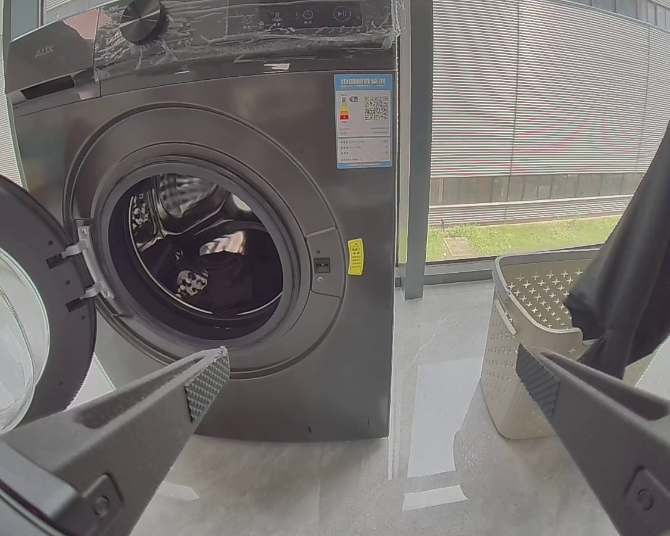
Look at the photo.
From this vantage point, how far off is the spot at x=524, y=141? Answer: Maybe 90.2 centimeters.
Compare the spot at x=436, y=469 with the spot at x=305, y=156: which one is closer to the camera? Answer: I'd say the spot at x=305, y=156.
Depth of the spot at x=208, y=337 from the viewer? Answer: 52.9 centimeters, roughly.
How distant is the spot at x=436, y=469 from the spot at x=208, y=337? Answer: The distance is about 52.5 centimeters.
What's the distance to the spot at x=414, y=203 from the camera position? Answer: I'd say 92.3 centimeters.
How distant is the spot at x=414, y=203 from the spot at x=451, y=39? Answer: Looks like 53.7 centimeters.
